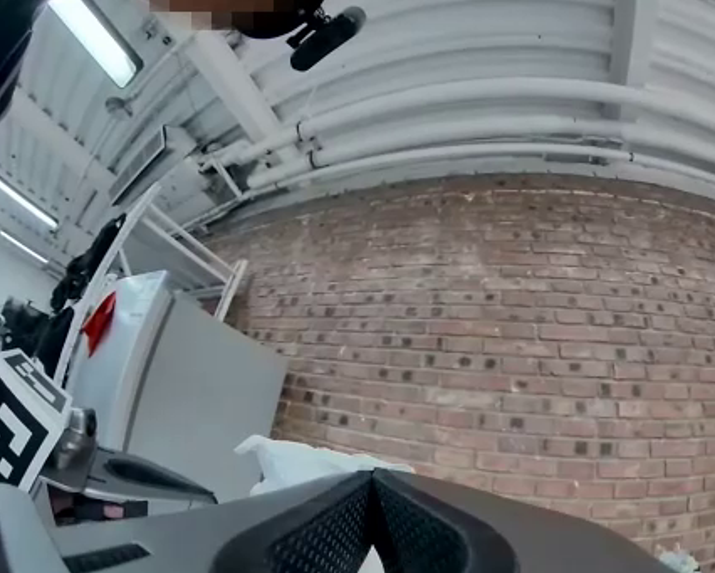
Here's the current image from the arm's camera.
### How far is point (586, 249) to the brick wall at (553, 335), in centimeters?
43.4

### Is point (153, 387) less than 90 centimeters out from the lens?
Yes.

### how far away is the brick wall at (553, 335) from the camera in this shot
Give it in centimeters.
68.8

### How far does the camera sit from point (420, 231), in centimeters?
115.0

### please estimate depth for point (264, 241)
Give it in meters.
1.601

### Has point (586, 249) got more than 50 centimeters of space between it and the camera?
Yes.

